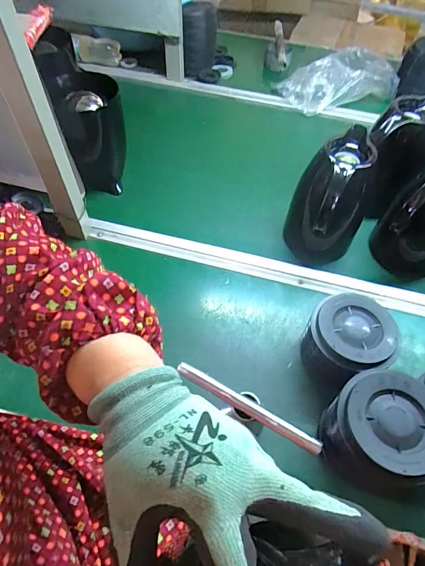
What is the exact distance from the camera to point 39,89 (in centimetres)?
47.0

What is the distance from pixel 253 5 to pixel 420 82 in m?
1.05

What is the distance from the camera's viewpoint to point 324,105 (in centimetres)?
94.0

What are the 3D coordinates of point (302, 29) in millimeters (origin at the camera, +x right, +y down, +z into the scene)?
(362, -1018, 1489)

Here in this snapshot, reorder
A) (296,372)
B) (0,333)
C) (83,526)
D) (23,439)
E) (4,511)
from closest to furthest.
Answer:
(4,511)
(0,333)
(83,526)
(23,439)
(296,372)

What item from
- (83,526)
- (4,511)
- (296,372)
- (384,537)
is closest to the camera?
(384,537)

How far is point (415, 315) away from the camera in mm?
634

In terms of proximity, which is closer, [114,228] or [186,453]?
[186,453]

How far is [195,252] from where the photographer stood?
0.68 m

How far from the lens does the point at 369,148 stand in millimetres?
556

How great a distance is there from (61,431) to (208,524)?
0.30 meters

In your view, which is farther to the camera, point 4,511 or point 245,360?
point 245,360

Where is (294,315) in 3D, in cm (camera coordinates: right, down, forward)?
(13.7, 5.5, 61.6)

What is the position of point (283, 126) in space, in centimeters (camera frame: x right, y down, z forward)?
(18.0, -39.7, 93.9)

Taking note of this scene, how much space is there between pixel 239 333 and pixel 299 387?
0.12m

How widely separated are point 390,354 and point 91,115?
0.59 metres

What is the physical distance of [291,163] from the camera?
2.911ft

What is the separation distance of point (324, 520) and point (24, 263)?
269 mm

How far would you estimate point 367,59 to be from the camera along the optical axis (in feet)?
3.37

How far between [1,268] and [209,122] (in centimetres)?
71.3

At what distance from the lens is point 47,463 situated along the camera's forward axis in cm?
37.7

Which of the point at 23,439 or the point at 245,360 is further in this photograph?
the point at 245,360

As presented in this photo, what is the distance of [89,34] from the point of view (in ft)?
3.32
